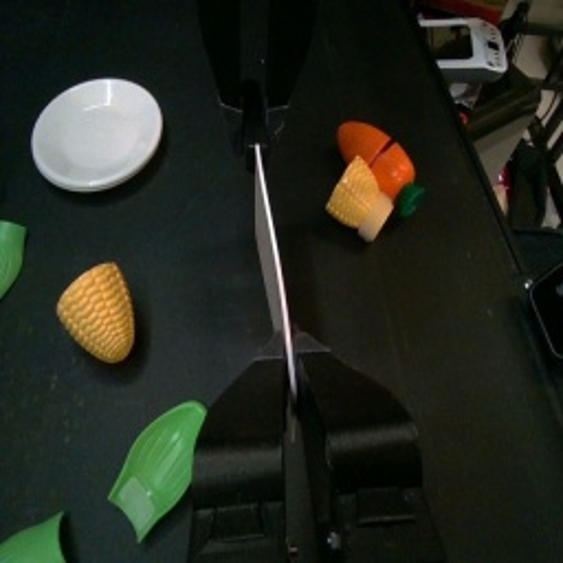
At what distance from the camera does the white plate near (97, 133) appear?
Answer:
Roughly 31 cm from the viewpoint.
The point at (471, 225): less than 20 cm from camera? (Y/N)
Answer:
N
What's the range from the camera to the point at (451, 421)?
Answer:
Maybe 23 cm.
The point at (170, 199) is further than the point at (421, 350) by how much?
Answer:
About 4 cm further away.
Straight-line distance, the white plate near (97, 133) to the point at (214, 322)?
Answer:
About 18 cm apart.
